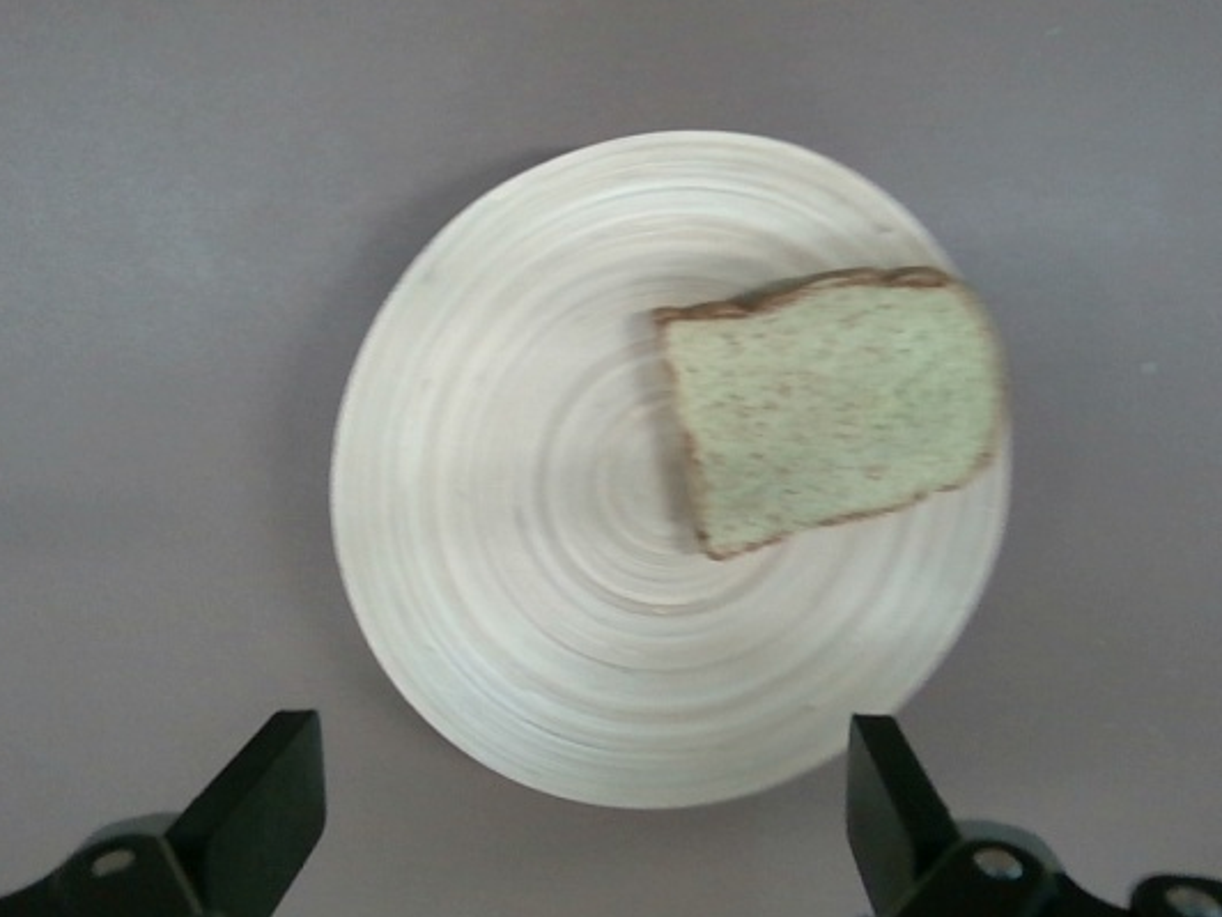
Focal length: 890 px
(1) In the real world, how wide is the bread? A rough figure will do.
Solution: 14 centimeters
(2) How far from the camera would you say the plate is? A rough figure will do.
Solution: 41 centimeters
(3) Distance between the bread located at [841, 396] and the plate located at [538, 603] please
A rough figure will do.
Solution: 17 centimeters
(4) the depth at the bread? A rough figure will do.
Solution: 40 centimeters
